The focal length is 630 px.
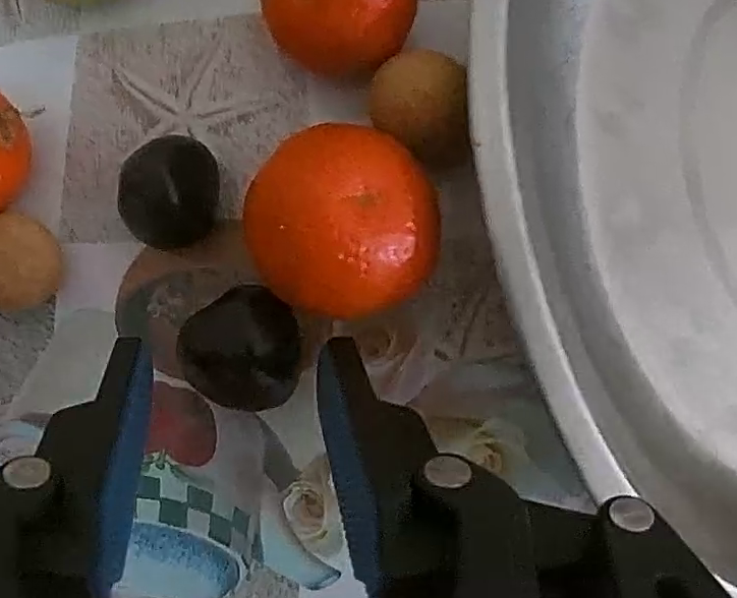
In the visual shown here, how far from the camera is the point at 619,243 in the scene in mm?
142

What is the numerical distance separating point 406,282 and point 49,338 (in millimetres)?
94

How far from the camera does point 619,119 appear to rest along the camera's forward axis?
0.469ft

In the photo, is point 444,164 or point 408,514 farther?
point 444,164

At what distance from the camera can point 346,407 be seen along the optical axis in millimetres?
101

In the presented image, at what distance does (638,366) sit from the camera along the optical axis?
0.140 m

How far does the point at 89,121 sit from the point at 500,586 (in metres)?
0.148

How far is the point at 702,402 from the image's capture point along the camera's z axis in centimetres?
14.0

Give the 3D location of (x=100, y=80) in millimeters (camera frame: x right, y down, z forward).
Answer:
(-72, -59, 151)

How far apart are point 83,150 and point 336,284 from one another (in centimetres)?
8.4

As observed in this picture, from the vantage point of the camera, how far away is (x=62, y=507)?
0.235 feet

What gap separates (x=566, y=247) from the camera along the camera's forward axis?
0.437ft

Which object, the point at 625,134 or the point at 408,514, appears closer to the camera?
the point at 408,514

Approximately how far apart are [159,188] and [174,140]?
0.013 metres

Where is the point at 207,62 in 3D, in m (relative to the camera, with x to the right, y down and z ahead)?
(-0.041, -0.061, 0.150)

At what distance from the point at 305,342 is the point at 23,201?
87mm

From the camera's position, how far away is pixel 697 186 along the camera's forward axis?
0.469 feet

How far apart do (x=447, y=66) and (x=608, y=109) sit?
0.155ft

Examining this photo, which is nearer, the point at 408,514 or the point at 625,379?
the point at 408,514

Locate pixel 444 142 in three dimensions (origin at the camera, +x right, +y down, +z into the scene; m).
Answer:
(0.017, -0.032, 0.128)

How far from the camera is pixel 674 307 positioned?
5.58 inches
